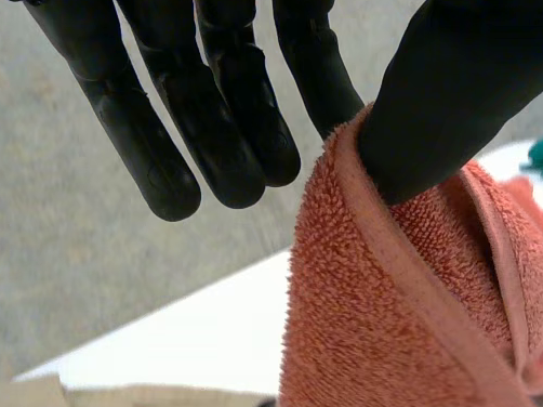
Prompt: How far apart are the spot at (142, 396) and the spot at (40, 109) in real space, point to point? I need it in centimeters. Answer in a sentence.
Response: The distance of the spot at (142, 396) from the spot at (40, 109) is about 46.9 centimeters.

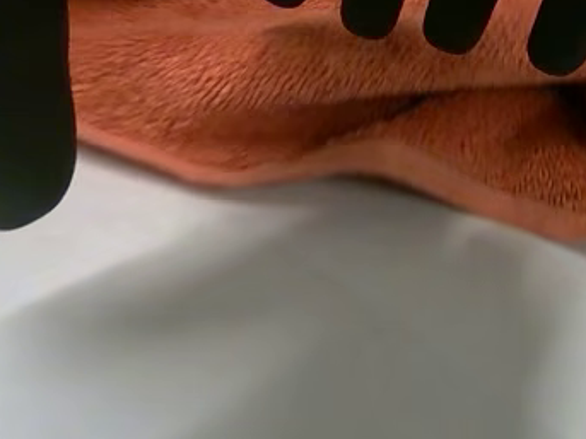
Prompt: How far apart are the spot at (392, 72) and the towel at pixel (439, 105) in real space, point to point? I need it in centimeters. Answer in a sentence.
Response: The distance of the spot at (392, 72) from the towel at pixel (439, 105) is about 2.3 centimeters.

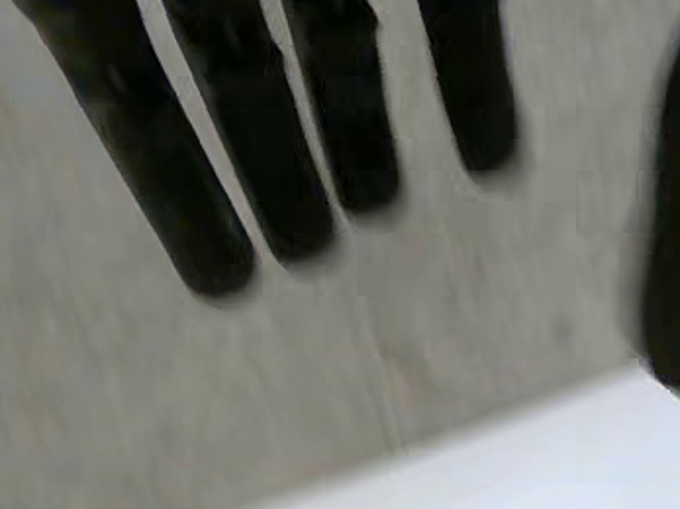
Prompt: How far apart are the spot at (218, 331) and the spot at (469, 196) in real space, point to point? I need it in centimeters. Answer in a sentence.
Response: The distance of the spot at (218, 331) from the spot at (469, 196) is about 28.3 centimeters.

